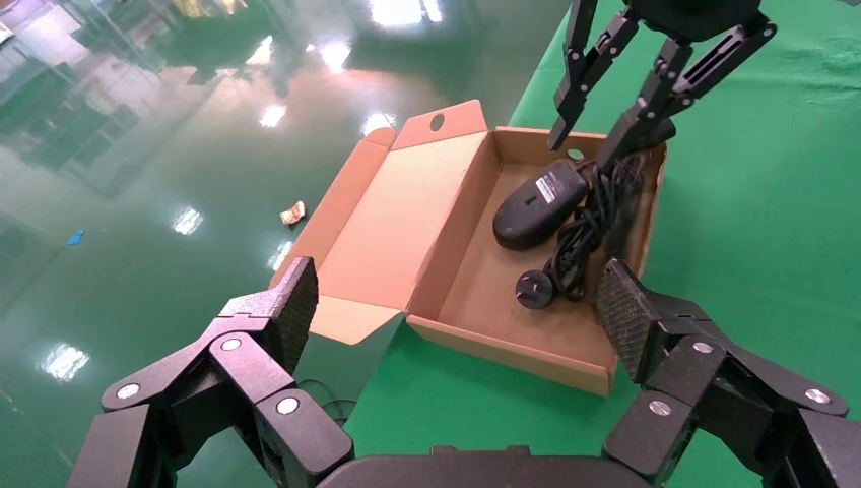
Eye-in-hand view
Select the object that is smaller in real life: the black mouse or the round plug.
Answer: The round plug.
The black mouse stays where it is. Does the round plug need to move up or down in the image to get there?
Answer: Up.
